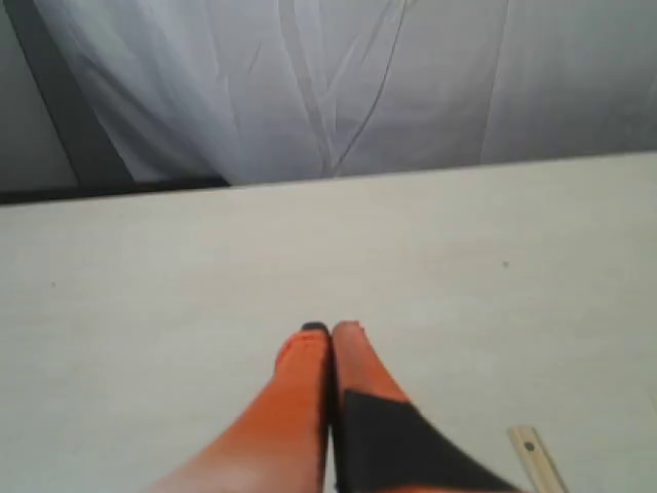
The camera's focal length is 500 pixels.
Input: Roughly how far is the spot at pixel [300, 50] from the spot at pixel [317, 465] in the actual scene?
(A) 69.9 centimeters (B) 125.0 centimeters
Output: A
Input: Judging from the image, how far is the spot at pixel [280, 210] from the spot at pixel [276, 70]?
(A) 47.1 centimeters (B) 32.3 centimeters (C) 22.2 centimeters
Output: C
Input: Give me the range from the camera to the spot at pixel [276, 70].
(A) 34.7 centimeters (B) 315.6 centimeters (C) 151.2 centimeters (D) 72.4 centimeters
Output: D
Input: depth from camera for the spot at pixel [395, 465]
(A) 13.2 centimeters (B) 6.5 centimeters (C) 26.8 centimeters (D) 54.6 centimeters
Output: B
